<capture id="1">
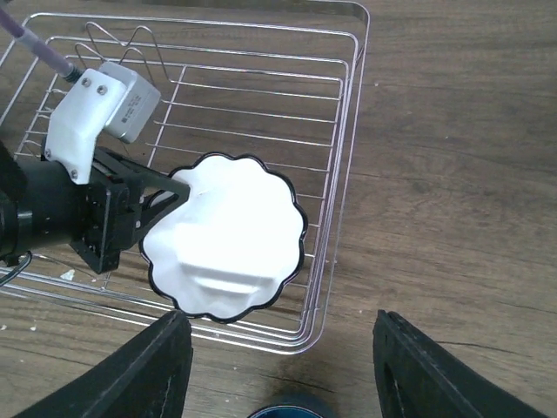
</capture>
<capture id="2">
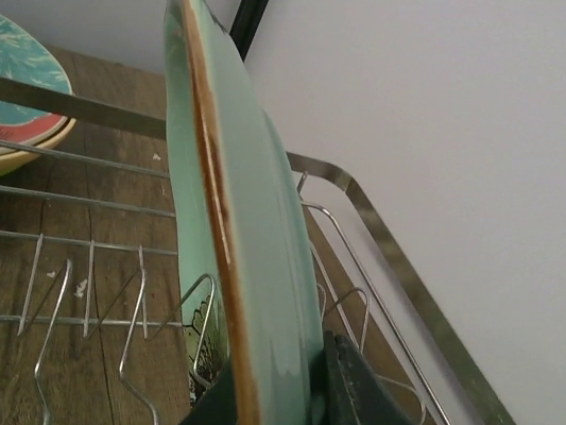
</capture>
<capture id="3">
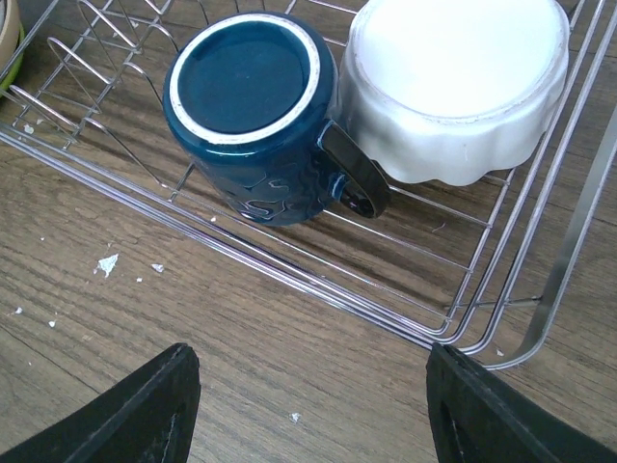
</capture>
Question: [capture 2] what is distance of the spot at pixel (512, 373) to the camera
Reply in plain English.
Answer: The photo places the spot at pixel (512, 373) at a depth of 26.6 cm.

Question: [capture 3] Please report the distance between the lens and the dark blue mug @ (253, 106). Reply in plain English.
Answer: The depth of the dark blue mug @ (253, 106) is 16.6 cm.

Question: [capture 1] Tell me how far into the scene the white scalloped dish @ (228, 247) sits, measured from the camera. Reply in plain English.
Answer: The estimated depth of the white scalloped dish @ (228, 247) from the camera is 30.6 cm.

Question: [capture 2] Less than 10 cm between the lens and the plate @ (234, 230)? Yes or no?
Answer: Yes.

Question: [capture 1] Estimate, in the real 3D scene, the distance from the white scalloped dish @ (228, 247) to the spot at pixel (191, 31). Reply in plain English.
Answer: From the white scalloped dish @ (228, 247) to the spot at pixel (191, 31) it is 33.9 cm.

